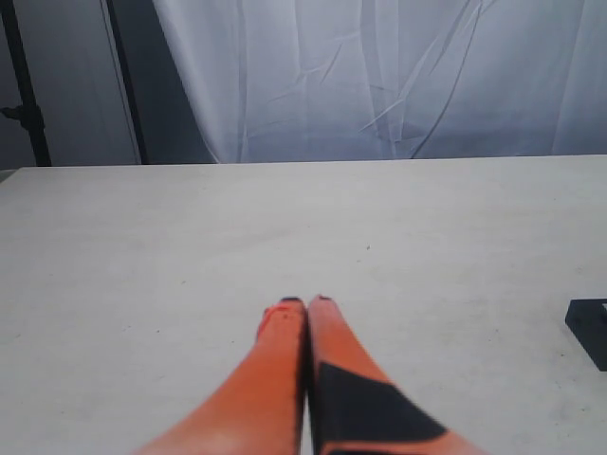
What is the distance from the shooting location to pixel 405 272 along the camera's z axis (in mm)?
460

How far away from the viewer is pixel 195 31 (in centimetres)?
73.0

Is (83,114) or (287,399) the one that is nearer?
(287,399)

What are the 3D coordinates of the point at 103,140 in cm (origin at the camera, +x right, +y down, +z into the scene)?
(-47.9, -15.9, 113.4)

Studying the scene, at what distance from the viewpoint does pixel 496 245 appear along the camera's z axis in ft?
1.628

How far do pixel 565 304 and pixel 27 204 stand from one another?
62.8 cm

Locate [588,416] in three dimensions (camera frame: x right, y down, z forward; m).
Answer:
(0.193, 0.142, 0.318)

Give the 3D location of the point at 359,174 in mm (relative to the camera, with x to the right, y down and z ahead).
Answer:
(81, -45, 661)

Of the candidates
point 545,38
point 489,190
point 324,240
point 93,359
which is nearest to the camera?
point 93,359

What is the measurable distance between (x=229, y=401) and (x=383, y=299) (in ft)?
1.213

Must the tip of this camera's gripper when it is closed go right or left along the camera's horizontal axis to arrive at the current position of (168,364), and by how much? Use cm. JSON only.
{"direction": "left", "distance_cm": 10.7}

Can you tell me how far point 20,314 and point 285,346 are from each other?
426 millimetres

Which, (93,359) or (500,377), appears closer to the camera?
(500,377)

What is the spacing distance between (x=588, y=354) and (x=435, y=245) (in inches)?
6.85

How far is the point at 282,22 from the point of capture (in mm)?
722

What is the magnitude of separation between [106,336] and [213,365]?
102 millimetres

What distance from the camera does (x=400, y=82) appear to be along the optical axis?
0.753 m

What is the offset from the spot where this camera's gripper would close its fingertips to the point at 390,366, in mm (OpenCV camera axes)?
(66, 91, 240)

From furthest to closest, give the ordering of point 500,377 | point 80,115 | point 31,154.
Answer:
point 80,115 > point 31,154 > point 500,377

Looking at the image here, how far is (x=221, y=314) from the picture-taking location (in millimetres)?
417

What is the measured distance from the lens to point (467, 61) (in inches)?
28.91

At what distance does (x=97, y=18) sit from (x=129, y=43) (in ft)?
0.258

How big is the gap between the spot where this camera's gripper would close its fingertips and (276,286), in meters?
0.332

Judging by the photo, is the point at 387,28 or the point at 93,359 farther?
the point at 387,28

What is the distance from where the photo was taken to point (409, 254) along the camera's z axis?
0.487 metres

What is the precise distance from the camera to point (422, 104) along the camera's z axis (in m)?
0.767

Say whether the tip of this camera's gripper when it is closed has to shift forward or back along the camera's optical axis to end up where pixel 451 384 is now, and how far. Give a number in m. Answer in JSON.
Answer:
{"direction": "forward", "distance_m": 0.224}
